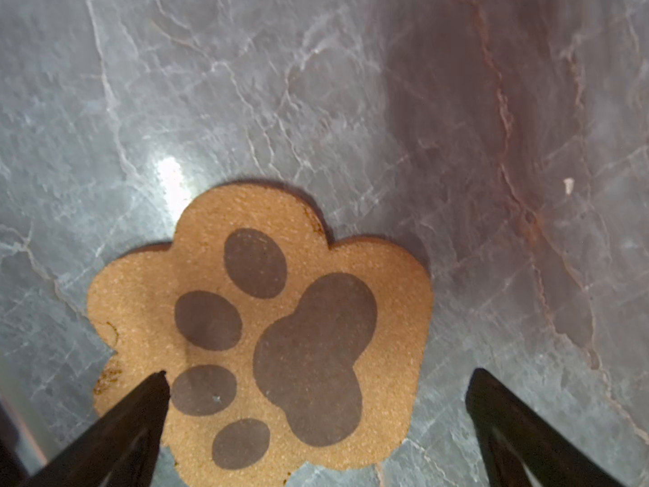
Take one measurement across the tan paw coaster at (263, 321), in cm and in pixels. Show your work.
Real size ≈ 11.8 cm
Edge pixels: (98, 334), (428, 334)
Size in the image = 428 − 98 = 330 px
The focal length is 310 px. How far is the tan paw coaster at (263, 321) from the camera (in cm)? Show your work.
Depth = focal length × real size / size in the image = 310 × 11.8 / 330 = 11.1 cm
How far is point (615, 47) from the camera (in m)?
0.104
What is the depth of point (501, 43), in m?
0.101
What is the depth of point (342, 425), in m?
0.122
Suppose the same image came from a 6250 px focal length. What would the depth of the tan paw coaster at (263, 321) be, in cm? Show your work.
Depth = focal length × real size / size in the image = 6250 × 11.8 / 330 = 223.5 cm
